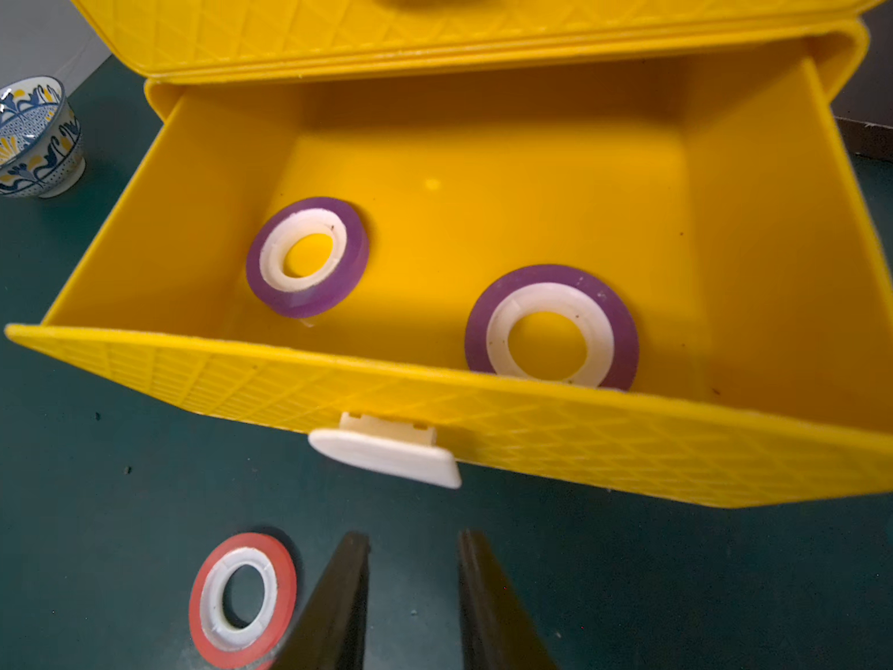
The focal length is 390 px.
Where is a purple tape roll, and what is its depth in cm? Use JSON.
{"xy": [304, 296], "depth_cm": 15.2}
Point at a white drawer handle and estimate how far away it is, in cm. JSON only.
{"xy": [376, 445], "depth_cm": 8.9}
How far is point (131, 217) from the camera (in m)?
0.123
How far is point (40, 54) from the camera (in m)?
0.451
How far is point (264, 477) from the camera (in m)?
0.218
